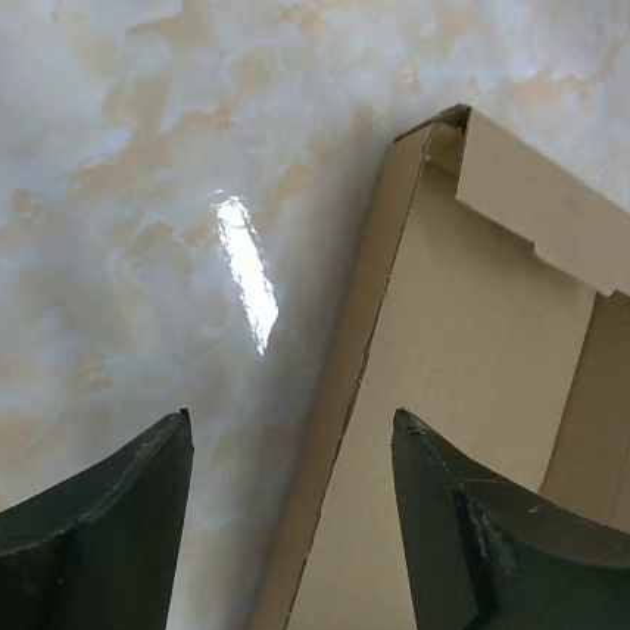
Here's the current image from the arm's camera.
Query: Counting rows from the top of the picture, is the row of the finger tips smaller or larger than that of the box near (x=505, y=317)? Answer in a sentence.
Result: The row number is larger for the finger tips.
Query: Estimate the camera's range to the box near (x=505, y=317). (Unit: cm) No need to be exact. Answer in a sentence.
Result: The distance between the lens and the box near (x=505, y=317) is 24 cm.
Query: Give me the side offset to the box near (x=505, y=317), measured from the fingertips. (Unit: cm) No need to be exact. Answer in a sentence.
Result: Compared with the fingertips, the box near (x=505, y=317) sits off to the side by 9 cm to the right.
